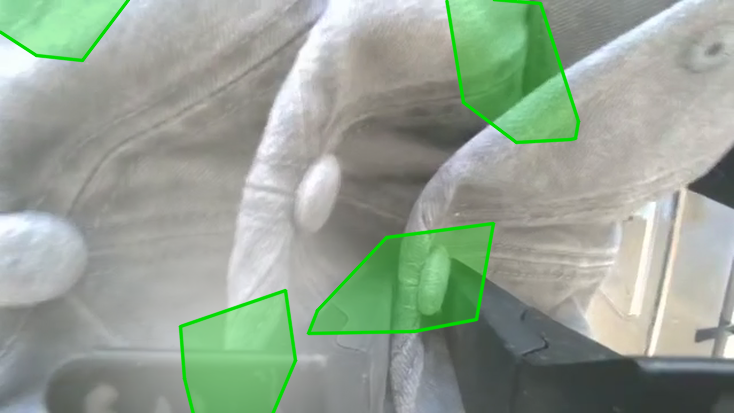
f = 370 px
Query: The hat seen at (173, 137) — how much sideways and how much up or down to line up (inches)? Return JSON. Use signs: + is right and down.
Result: {"right_in": -2.1, "down_in": -1.7}
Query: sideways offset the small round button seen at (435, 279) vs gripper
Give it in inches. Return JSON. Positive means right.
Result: {"right_in": 0.2}
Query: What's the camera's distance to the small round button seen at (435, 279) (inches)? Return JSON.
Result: {"estimate_in": 3.4}
